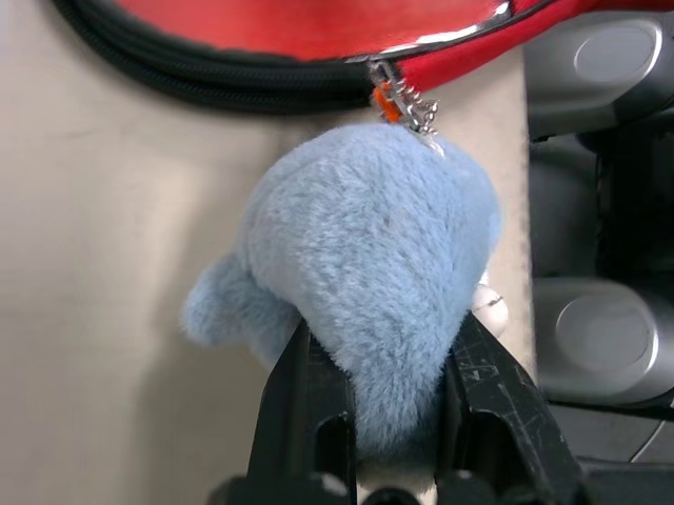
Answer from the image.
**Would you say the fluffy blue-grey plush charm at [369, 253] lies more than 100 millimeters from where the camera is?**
No

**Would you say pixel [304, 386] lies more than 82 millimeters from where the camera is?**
No

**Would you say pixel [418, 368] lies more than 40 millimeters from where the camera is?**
Yes

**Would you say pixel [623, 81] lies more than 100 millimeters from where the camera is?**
Yes

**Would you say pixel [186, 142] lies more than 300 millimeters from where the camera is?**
No

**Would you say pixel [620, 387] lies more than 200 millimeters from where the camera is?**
Yes

